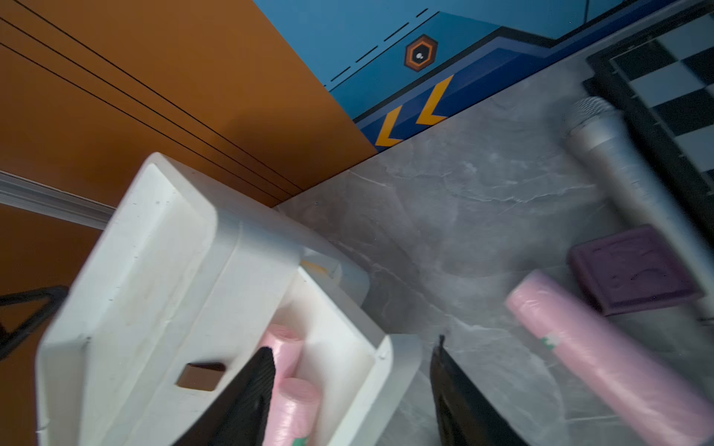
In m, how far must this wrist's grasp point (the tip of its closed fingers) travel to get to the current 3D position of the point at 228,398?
0.043

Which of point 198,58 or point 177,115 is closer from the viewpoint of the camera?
point 198,58

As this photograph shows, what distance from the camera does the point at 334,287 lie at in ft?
0.902

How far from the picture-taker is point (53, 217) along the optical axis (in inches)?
21.42

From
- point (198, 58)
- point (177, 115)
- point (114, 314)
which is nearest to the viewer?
point (114, 314)

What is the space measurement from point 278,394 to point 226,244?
0.159 m

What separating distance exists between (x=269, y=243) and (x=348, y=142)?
0.299 metres

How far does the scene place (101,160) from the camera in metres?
0.473

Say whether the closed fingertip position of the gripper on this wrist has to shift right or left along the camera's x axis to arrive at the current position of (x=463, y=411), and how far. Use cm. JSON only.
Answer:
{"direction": "right", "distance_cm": 3.0}

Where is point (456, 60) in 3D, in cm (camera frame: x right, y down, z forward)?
(15.5, -21.5, 36.2)

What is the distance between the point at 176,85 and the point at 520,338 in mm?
545

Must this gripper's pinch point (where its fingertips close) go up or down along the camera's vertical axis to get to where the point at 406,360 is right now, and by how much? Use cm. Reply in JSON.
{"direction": "down", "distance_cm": 6.1}

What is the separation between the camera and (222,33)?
1.057ft

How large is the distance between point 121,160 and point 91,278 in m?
0.263

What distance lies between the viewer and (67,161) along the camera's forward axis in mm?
469

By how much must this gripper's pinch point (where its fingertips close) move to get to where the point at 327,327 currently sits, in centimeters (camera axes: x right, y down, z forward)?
(-2.8, 7.4, 21.3)

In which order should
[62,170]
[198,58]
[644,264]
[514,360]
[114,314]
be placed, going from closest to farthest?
1. [644,264]
2. [514,360]
3. [114,314]
4. [198,58]
5. [62,170]

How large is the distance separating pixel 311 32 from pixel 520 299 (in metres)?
0.385

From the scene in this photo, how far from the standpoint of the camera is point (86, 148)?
0.449m

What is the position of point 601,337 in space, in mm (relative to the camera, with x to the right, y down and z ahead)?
(205, 90, 204)

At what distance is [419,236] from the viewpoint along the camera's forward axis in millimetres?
374

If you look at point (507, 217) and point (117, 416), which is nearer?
point (117, 416)

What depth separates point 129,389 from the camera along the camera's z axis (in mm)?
199

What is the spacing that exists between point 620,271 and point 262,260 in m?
0.309

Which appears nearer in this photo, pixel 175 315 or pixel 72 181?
pixel 175 315

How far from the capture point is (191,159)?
0.491 metres

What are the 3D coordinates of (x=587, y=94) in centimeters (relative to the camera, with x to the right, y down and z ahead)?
(29.4, -14.4, 30.9)
